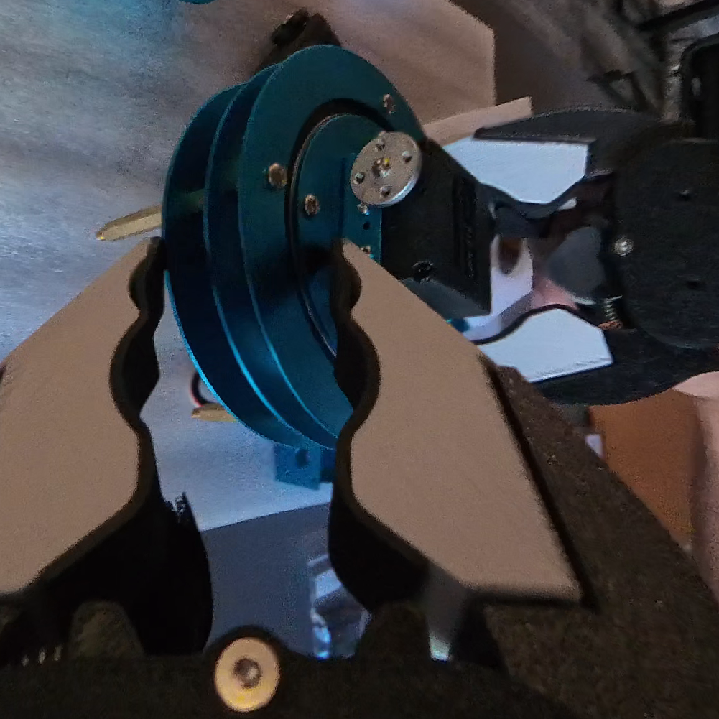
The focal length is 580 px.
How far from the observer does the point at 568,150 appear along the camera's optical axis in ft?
0.735

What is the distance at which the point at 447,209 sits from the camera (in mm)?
169

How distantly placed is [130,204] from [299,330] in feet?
0.328

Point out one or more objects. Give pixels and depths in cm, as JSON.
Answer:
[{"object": "blue turntable", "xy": [260, 244], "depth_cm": 12.8}]

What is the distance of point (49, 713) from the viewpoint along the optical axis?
4.8 centimetres

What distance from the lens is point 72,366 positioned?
86 millimetres

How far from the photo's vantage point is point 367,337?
10.2cm

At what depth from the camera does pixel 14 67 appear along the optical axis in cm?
16.0

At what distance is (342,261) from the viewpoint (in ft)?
0.407

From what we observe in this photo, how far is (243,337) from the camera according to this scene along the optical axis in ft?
0.432

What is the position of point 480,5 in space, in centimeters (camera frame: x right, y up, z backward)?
(7.5, 23.5, -37.6)

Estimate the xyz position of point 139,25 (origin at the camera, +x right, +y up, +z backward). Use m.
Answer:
(-0.082, 0.125, -0.192)
